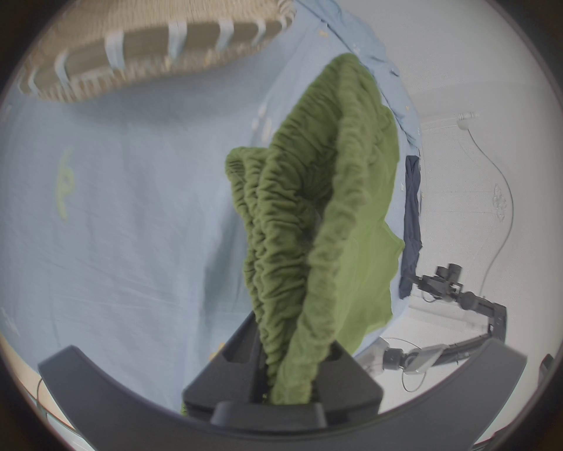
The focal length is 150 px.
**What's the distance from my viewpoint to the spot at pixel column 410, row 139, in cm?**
The camera is 57.3 centimeters from the spot at pixel column 410, row 139.

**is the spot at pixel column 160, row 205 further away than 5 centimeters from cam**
Yes.

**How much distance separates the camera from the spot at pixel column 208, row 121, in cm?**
That's 10.8 centimeters.

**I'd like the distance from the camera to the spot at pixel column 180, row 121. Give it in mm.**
I'd estimate 95 millimeters.

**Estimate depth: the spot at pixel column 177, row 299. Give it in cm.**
Around 10.4 centimeters.

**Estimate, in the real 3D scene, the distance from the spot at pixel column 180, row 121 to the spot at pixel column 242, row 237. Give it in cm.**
My estimate is 11.5 centimeters.

